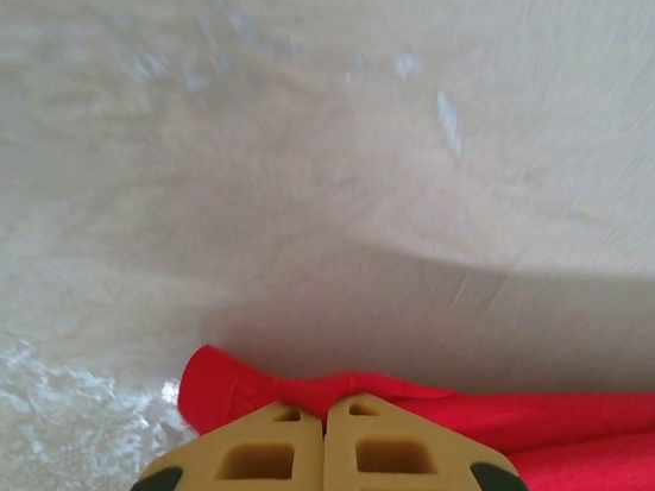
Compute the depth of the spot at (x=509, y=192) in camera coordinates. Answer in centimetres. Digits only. 11.2
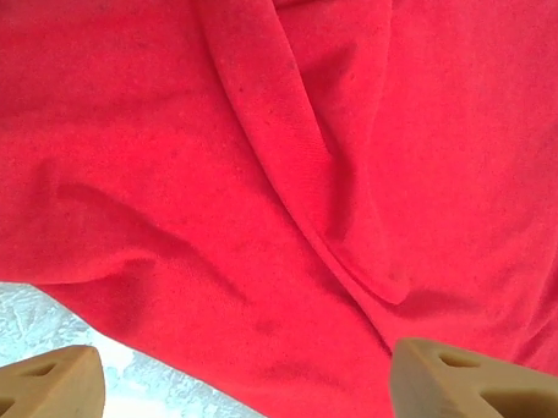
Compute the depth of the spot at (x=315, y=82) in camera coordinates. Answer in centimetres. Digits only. 21.5
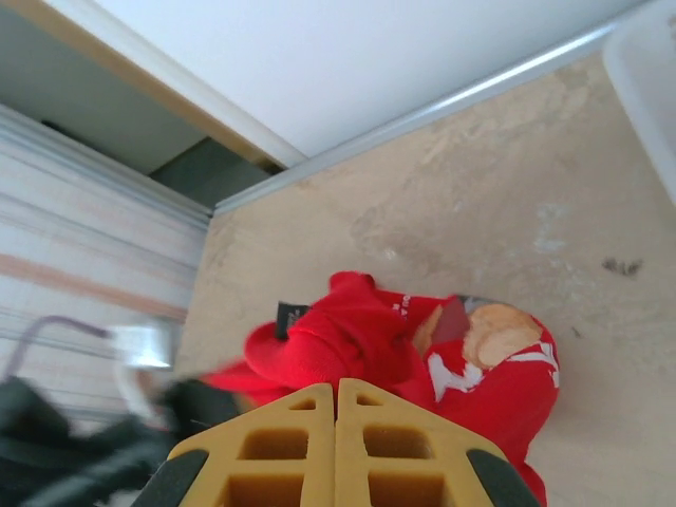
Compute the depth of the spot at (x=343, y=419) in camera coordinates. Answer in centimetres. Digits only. 7.3
